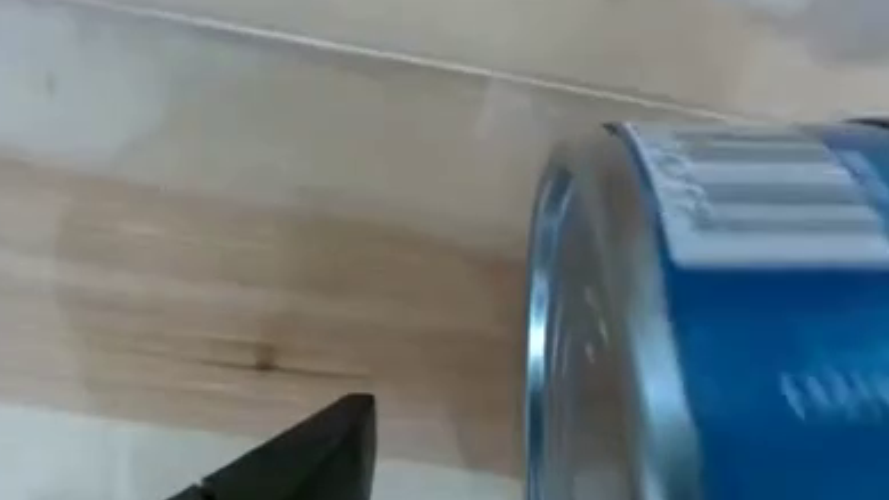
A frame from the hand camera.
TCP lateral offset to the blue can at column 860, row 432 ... 15mm to the right
